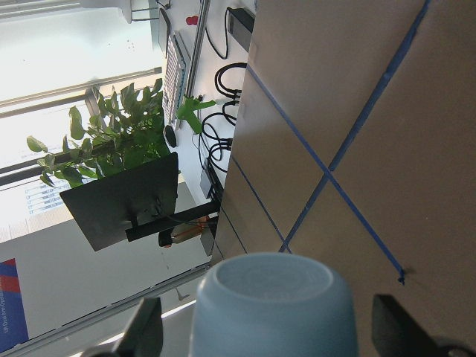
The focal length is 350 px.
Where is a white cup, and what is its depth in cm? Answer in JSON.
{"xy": [265, 304], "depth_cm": 12.9}
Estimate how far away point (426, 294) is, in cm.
38.4
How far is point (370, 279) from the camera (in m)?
0.47
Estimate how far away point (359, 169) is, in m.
0.42
